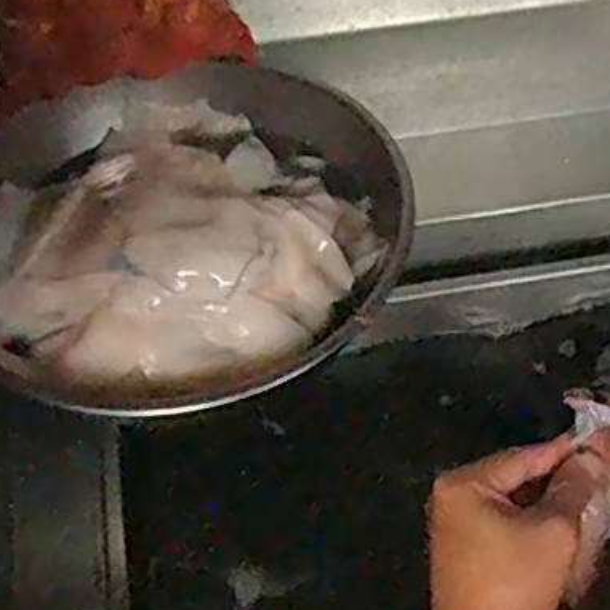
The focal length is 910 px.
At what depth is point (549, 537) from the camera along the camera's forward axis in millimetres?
442

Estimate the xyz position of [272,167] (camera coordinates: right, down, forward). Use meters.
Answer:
(-0.024, -0.102, 0.702)

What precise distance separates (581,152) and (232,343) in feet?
1.298

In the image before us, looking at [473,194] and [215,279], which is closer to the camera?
[215,279]

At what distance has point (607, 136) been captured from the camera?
0.807m

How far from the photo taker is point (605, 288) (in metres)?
0.720

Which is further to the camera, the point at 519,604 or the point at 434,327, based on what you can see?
the point at 434,327

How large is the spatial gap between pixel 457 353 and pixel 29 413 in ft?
1.059

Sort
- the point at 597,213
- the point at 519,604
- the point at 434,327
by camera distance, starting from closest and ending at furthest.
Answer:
the point at 519,604, the point at 434,327, the point at 597,213

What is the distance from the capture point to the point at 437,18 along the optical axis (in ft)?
2.429

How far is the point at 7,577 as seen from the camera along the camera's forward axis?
541mm

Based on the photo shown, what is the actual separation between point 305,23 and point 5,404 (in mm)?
365

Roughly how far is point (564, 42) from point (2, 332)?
1.668 ft

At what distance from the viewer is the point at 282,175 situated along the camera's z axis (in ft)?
2.286

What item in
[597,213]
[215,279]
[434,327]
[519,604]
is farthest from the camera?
[597,213]

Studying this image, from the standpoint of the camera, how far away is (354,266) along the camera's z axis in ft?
2.100

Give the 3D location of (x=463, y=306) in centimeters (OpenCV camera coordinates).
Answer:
(12.5, 0.2, 72.0)

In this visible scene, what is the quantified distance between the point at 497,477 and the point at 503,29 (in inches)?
17.62

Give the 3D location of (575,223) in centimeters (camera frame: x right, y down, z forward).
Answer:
(23.4, -7.0, 79.0)

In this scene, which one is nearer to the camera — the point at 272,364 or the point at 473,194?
the point at 272,364

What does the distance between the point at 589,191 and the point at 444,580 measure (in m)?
0.471

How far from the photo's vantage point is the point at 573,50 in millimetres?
783

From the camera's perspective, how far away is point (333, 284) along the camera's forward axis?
24.52 inches
